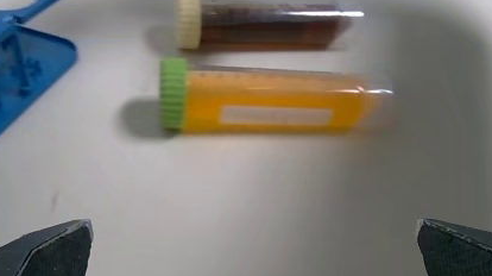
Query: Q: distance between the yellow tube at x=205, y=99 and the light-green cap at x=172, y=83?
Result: 1.8 cm.
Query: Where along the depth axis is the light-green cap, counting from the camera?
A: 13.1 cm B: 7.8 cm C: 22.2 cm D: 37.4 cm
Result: C: 22.2 cm
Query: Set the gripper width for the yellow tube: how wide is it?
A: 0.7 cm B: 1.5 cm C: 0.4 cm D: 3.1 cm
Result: D: 3.1 cm
